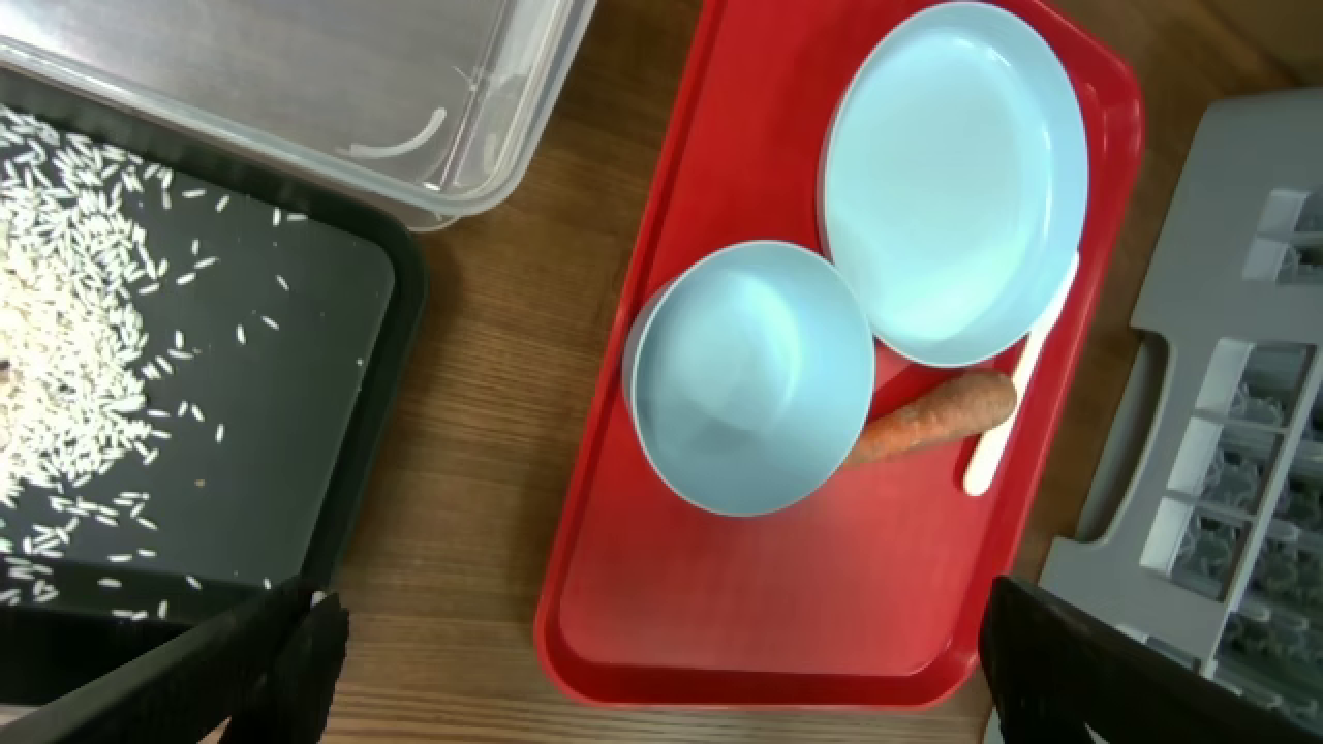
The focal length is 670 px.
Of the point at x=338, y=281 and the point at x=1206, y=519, the point at x=338, y=281 is lower.
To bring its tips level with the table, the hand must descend 21.1 centimetres.
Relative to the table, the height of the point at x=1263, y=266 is 6.2 centimetres.
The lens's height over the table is 29.2 centimetres.
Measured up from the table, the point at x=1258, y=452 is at 8.8 centimetres.
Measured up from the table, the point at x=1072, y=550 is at 1.5 centimetres.
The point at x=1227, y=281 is 4.7 centimetres above the table.
